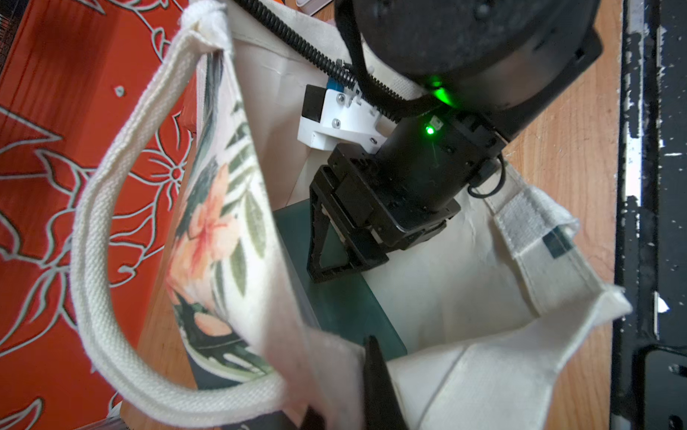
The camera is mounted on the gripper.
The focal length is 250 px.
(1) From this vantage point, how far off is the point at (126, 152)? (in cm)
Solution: 9.6
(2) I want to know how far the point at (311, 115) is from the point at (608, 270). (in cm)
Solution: 25.9
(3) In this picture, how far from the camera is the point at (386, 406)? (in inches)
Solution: 2.5
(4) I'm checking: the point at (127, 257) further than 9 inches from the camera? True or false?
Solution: true
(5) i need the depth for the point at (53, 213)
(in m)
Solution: 0.444
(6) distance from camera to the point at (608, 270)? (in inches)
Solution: 7.7
